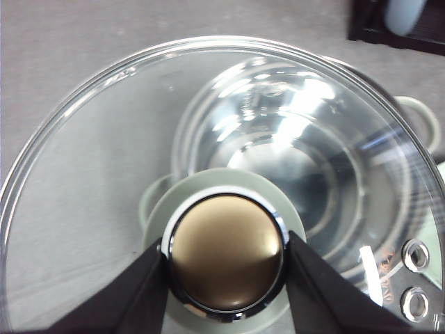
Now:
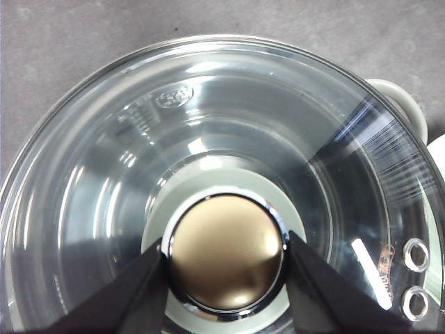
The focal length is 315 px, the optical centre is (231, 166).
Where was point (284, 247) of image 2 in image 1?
moved
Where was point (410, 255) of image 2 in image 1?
moved
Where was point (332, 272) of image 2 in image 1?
on the gripper
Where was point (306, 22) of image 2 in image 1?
[358, 67]
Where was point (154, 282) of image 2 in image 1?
on the gripper
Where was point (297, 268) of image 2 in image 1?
on the gripper
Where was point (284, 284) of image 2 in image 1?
on the gripper
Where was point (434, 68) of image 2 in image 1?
out of view
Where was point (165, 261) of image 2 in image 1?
on the gripper
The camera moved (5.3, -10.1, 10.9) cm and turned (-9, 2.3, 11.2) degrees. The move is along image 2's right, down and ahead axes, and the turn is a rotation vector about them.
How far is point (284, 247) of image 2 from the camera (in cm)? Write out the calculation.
Match in image 1: it moved, so can't triangulate
Depth ~ 11.1 cm
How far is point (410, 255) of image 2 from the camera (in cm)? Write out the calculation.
Match in image 1: it moved, so can't triangulate
Depth ~ 18.0 cm
